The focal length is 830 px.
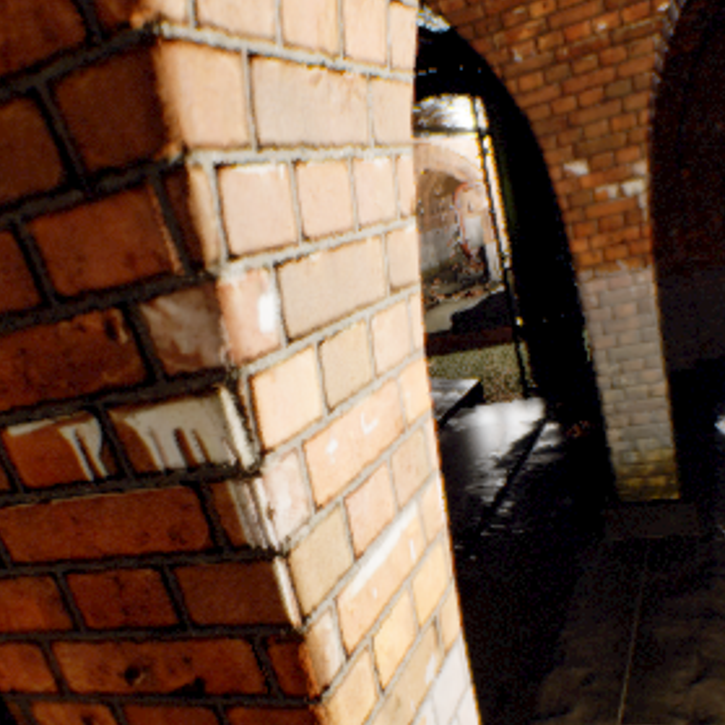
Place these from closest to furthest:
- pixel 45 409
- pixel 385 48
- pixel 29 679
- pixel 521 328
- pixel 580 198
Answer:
pixel 45 409, pixel 29 679, pixel 385 48, pixel 580 198, pixel 521 328

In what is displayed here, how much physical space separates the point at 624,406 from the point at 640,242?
1069 mm

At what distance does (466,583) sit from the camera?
6421 mm

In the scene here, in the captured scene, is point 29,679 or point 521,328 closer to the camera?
point 29,679

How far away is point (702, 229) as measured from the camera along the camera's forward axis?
966cm

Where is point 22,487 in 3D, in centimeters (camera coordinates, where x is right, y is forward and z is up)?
(-38, 91, -14)

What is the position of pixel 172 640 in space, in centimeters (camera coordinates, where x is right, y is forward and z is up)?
(-22, 91, -32)

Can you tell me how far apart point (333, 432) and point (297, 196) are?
0.26 meters

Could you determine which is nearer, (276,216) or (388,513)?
(276,216)

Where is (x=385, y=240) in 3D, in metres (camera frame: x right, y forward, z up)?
(0.03, 1.13, 0.15)

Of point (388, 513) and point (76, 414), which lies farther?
point (388, 513)

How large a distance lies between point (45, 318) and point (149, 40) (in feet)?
0.93

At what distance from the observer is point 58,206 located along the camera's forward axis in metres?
0.77

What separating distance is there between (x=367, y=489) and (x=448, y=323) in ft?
79.5

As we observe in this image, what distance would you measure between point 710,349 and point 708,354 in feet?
0.22

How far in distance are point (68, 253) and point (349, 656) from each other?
528 millimetres

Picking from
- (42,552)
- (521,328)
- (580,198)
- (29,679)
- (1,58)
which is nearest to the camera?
(1,58)

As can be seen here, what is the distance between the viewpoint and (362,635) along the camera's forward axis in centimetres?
97

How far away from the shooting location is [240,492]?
0.81m

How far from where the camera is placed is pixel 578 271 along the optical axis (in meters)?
5.59

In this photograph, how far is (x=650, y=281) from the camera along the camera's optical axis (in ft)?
17.9

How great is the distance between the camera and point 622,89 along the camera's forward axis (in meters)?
5.16

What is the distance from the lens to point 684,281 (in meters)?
9.93
